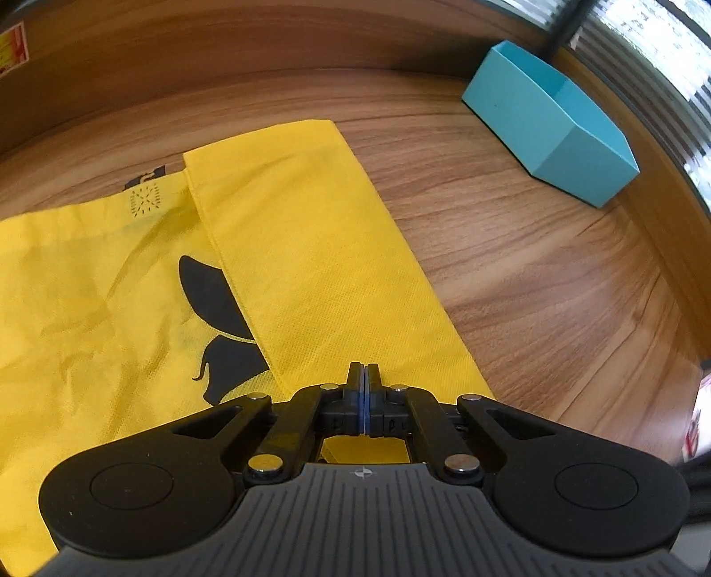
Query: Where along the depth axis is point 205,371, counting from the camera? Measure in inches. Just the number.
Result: 6.1
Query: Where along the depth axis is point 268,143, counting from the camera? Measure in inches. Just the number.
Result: 7.5
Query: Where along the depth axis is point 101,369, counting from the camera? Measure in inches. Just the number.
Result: 5.3
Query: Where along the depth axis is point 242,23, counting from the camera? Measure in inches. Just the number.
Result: 8.9
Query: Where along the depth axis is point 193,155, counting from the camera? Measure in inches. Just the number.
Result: 6.7
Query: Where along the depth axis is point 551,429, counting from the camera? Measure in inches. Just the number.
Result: 2.8
